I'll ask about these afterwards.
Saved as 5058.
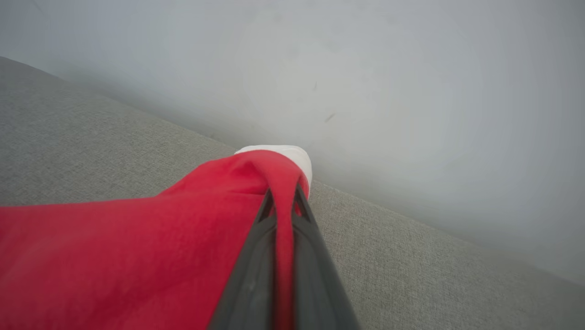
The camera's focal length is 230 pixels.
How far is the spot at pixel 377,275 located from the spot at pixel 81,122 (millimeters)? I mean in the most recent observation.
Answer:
241
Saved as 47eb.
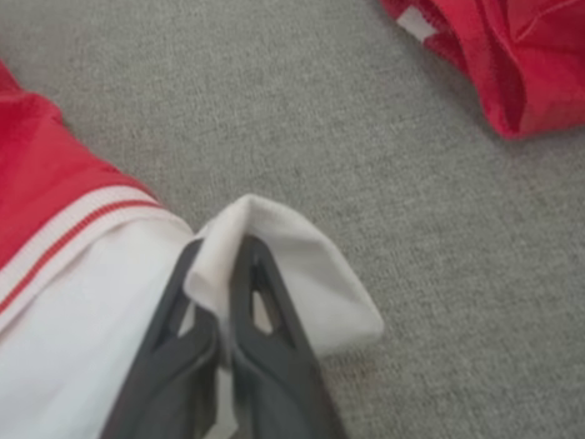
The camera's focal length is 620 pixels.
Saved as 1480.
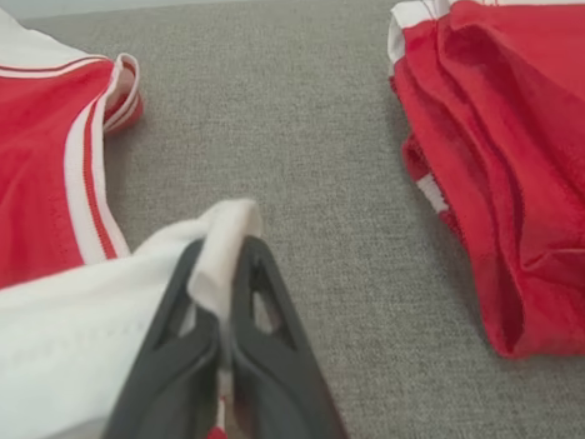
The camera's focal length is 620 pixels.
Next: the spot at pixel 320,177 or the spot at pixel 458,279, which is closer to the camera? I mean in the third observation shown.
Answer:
spot at pixel 458,279
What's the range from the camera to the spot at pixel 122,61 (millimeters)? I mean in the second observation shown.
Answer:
228
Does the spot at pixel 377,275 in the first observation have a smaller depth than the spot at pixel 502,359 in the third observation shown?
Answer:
yep
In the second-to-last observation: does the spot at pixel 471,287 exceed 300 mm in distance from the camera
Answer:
nope
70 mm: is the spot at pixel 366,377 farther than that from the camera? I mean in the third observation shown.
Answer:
yep
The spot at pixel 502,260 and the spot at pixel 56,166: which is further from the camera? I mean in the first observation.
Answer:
spot at pixel 502,260
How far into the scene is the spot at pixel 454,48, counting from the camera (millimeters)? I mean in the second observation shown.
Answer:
192
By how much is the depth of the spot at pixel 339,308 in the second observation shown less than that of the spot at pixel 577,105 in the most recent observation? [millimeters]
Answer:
22
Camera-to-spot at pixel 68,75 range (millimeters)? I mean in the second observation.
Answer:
227
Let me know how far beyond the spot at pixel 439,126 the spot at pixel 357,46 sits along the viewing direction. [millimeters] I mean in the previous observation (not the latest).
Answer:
33
